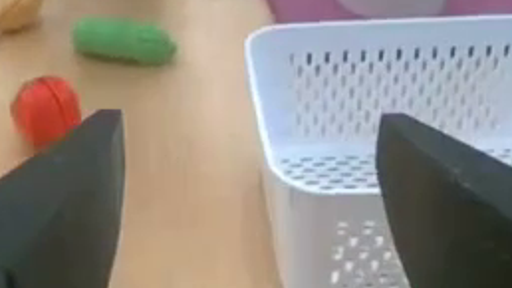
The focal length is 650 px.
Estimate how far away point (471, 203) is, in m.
0.08
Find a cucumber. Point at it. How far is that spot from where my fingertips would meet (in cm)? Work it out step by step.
Where the fingertips would meet: at (252, 160), depth ≈ 10.9 cm
Cucumber: at (120, 40), depth ≈ 52.3 cm
Forward = object depth - fingertip depth = 52.3 - 10.9 = 41.4 cm
Right of the fingertips ≈ -6.7 cm
Down from the fingertips ≈ -2.6 cm
Straight-line distance = √(forward² + right² + down²) = √(41.4² + (-6.7)² + (-2.6)²) = 42.0 cm
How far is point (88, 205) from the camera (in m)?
0.08
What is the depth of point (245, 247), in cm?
35.6
